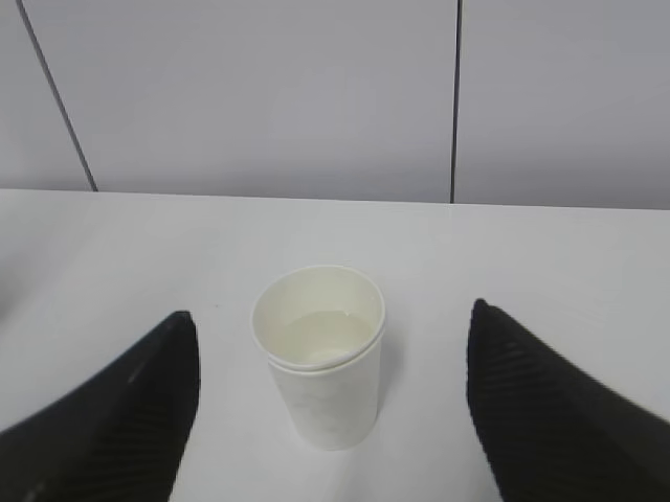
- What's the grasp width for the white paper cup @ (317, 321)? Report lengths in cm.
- 5.8 cm
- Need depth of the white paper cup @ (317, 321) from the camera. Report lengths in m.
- 0.310 m
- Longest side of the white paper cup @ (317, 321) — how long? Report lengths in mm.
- 104 mm
